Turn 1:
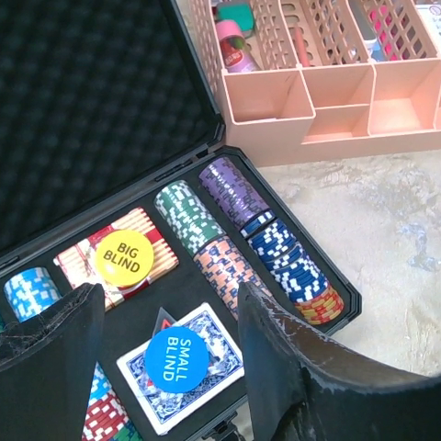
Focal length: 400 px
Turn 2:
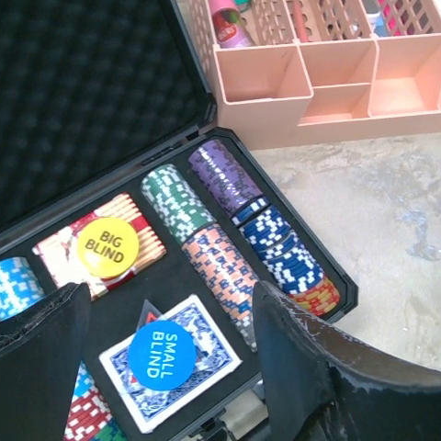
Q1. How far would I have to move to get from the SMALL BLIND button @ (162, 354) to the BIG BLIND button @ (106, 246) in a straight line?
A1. 9.3 cm.

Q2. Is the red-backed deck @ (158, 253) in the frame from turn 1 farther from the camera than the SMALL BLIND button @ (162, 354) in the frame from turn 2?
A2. Yep.

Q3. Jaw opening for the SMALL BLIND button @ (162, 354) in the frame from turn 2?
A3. 5.0 cm.

